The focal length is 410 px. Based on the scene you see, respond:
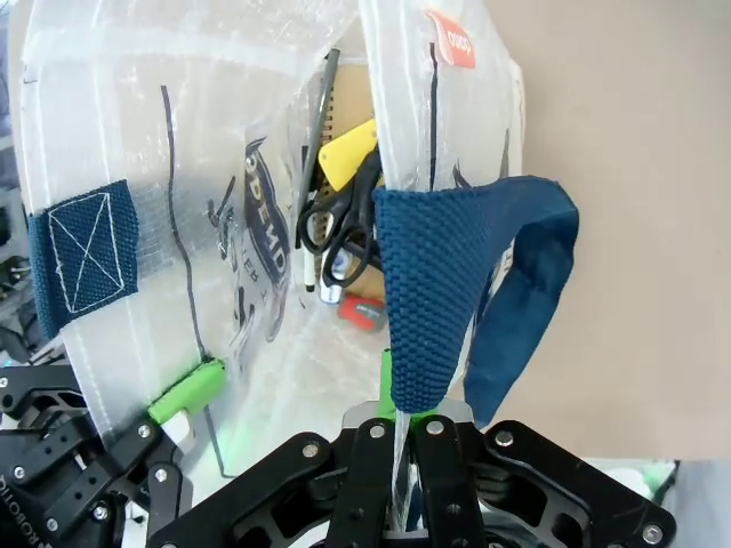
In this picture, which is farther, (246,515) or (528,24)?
(528,24)

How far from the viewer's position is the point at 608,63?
26.4 cm

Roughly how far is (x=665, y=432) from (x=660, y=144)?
351 mm

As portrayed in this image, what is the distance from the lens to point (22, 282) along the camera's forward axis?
56.99 inches

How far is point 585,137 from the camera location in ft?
0.98

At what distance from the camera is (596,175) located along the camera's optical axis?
1.011 ft

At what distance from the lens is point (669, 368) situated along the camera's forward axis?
1.196 ft

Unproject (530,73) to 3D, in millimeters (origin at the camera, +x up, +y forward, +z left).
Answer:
(168, 286, -132)

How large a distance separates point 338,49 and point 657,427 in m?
0.54

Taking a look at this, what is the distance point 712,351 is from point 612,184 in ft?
0.78

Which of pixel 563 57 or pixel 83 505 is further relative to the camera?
pixel 563 57

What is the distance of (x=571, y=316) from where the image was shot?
0.37 metres

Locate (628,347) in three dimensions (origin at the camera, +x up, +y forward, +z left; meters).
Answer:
(-0.067, 0.368, -0.272)

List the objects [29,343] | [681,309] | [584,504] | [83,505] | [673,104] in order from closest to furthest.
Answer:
[584,504]
[83,505]
[673,104]
[681,309]
[29,343]

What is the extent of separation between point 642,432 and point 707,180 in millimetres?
308

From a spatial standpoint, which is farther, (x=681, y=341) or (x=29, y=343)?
(x=29, y=343)

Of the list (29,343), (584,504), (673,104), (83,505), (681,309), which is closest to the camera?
(584,504)

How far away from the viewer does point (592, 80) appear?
275 millimetres

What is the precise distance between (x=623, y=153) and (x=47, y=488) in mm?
435

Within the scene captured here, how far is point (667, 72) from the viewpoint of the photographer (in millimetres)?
250

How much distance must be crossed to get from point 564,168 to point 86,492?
14.95 inches

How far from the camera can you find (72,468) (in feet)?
0.41

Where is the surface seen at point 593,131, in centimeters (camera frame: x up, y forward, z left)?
(12.6, 29.4, -18.8)
